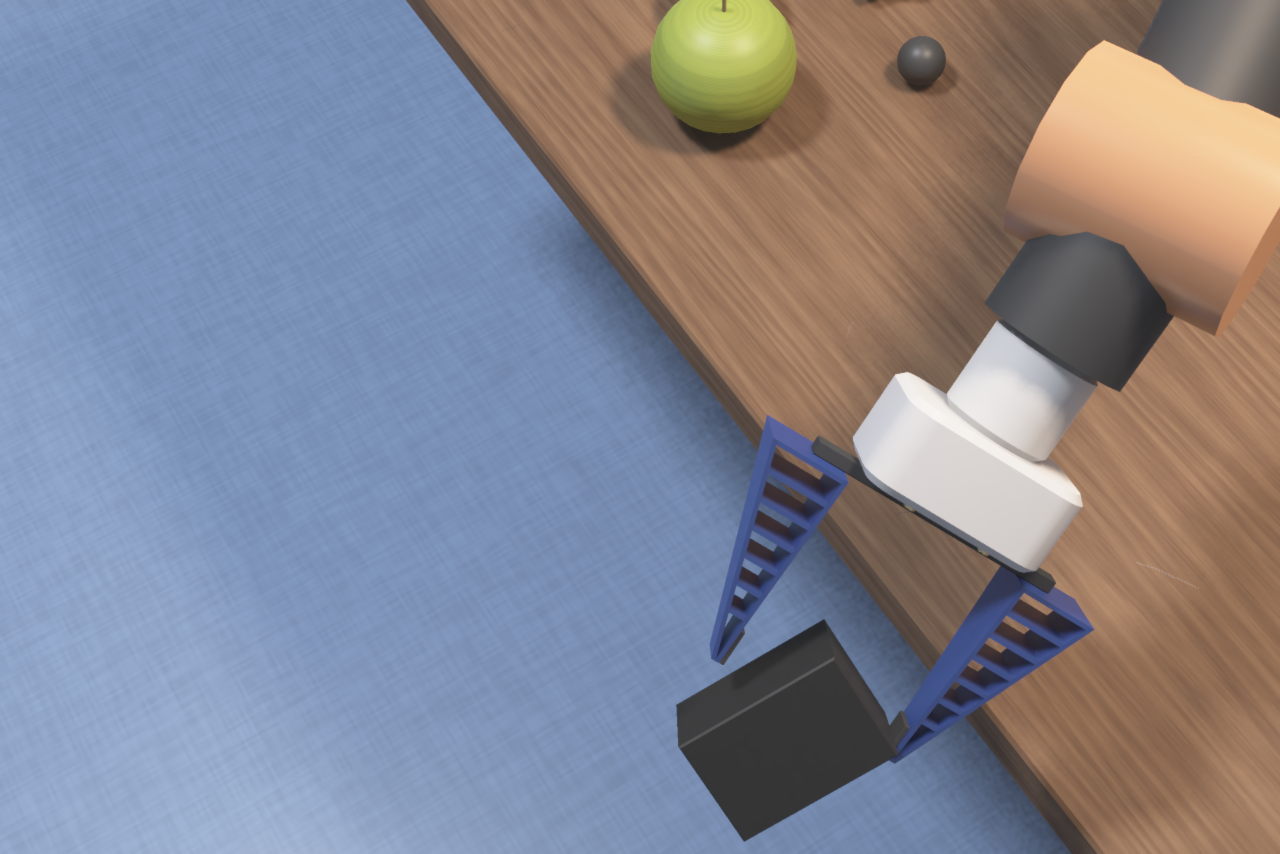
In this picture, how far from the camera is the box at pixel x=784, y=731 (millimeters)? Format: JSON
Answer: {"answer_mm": 686}
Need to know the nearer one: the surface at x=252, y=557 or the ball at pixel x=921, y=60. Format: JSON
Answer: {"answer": "ball at pixel x=921, y=60"}
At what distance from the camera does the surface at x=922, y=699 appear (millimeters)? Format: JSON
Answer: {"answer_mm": 704}
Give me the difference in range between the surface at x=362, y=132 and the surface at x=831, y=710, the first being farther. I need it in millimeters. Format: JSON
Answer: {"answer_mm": 1171}
